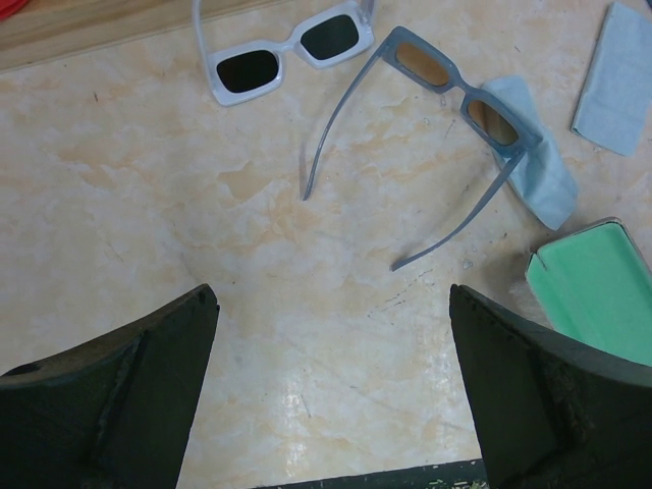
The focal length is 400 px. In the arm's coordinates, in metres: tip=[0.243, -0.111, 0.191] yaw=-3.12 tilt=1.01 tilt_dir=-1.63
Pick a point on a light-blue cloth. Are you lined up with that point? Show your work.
Light-blue cloth: at (616, 94)
Spot straight below the gripper: (310, 298)
Offset right in the image ≈ 0.288 m
Offset up in the image ≈ 0.189 m
Image right, in the arm's axes = (cos(yaw), sin(yaw)) = (cos(-3.12), sin(-3.12)) = (-1.000, -0.022)
Image up, in the arm's axes = (-sin(yaw), cos(yaw)) = (0.022, -1.000)
Move = offset right × image right + offset up × image up = 0.288 × (-1.000, -0.022) + 0.189 × (0.022, -1.000) = (-0.284, -0.195) m
New position = tip + move = (0.243, -0.111) + (-0.284, -0.195) = (-0.041, -0.306) m
Length of the move = √((-0.284)² + (-0.195)²) = 0.345 m
Lined up (within 0.02 m)? 0.345 ≥ 0.02, so no
